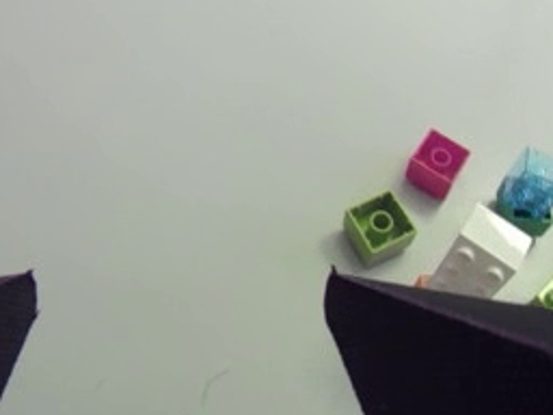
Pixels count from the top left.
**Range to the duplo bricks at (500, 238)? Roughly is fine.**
197 mm

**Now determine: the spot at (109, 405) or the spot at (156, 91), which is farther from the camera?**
the spot at (156, 91)

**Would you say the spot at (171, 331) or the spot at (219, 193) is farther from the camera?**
the spot at (219, 193)

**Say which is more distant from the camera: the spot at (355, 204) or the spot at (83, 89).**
the spot at (83, 89)

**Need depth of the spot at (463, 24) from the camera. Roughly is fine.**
394 mm

